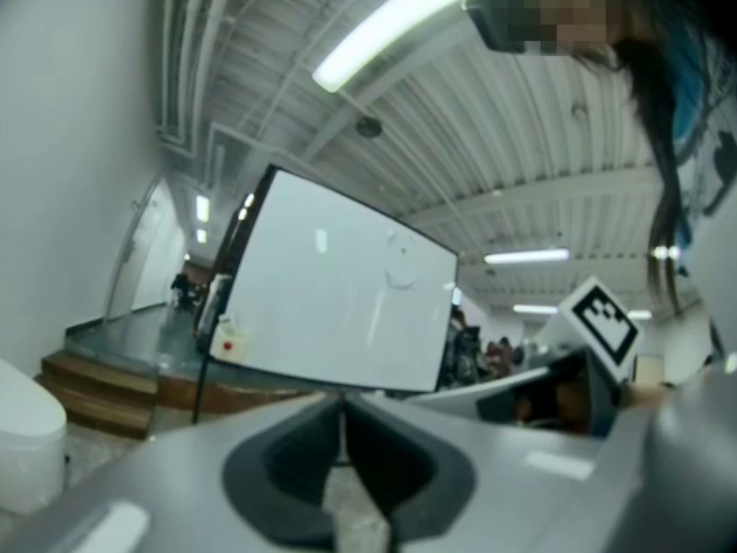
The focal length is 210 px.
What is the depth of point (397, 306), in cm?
106.6
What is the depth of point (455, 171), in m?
1.903
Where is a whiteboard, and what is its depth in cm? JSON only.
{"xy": [326, 299], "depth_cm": 92.5}
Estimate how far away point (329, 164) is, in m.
2.333
